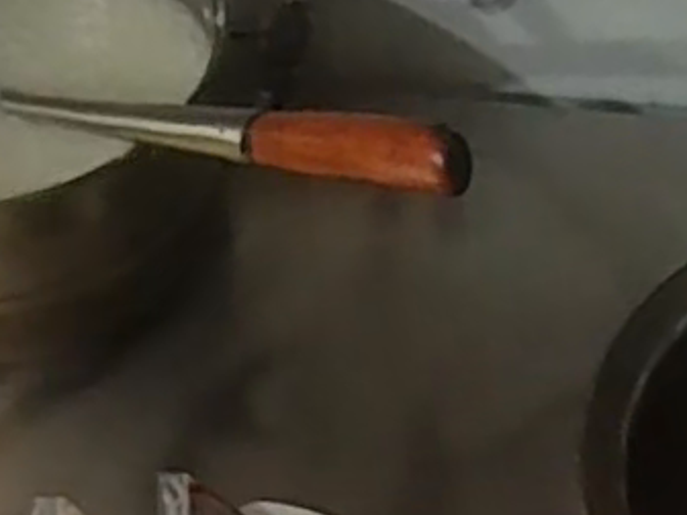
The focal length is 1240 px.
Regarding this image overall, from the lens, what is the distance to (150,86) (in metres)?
0.708

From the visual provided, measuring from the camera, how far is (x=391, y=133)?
1.525 ft

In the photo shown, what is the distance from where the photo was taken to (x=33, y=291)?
27.06 inches

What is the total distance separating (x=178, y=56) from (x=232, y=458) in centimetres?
23.8

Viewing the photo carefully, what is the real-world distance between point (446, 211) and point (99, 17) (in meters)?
0.337

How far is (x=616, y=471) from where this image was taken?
49.1 centimetres

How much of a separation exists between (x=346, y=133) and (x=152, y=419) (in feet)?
0.979

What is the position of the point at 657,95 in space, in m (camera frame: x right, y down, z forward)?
(0.222, -0.115, 0.907)

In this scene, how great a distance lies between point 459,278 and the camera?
3.270 feet

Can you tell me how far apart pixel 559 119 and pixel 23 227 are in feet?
1.450

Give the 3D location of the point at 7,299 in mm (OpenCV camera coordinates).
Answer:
(-188, 23, 679)

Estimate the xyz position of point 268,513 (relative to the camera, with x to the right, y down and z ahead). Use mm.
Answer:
(-37, 125, 598)

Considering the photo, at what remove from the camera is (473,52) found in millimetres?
911

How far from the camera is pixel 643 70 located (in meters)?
0.897

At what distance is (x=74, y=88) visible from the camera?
71.4cm

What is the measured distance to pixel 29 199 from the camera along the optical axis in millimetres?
676
